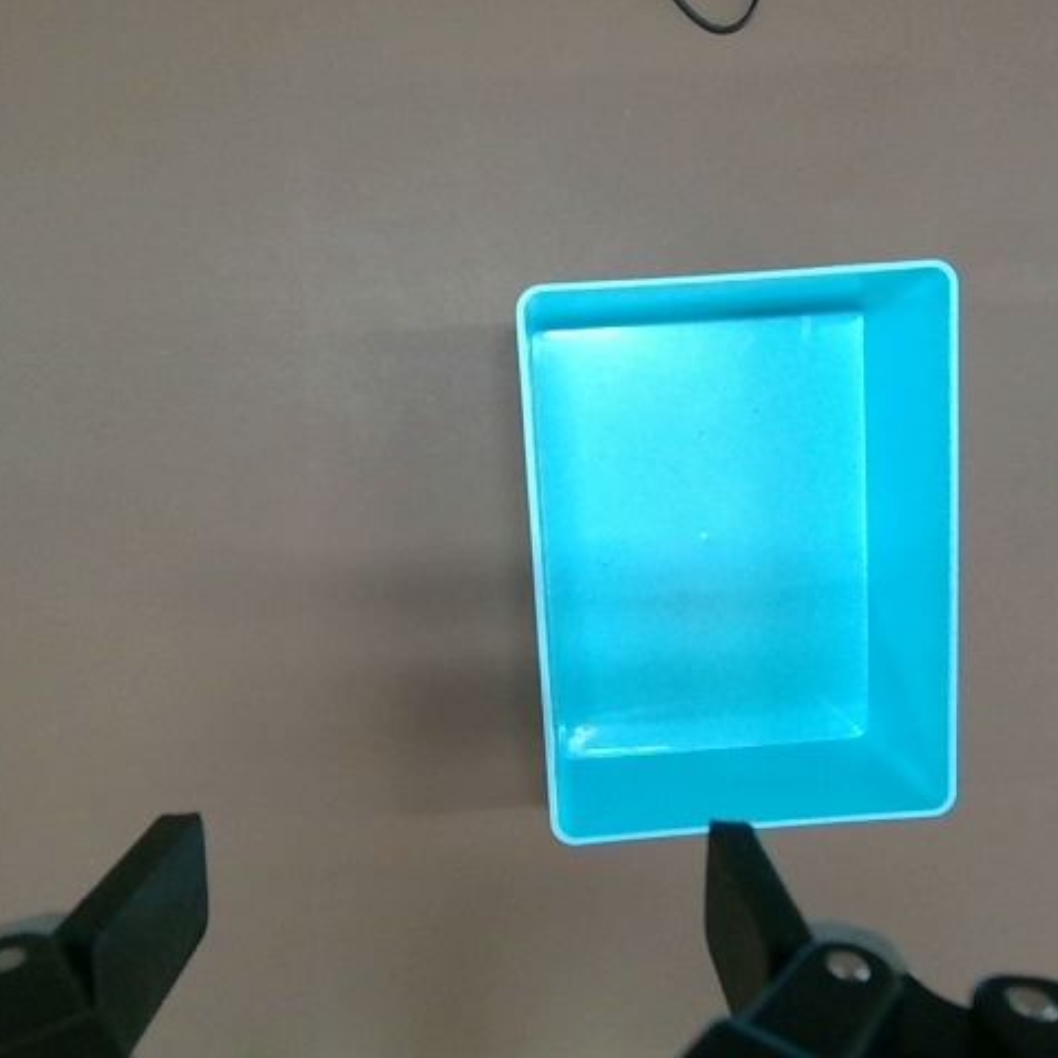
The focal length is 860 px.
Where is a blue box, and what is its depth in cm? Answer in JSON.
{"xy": [743, 434], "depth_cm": 57.0}
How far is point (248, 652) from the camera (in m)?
0.585
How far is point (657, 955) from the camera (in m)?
0.619
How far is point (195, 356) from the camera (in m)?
0.559
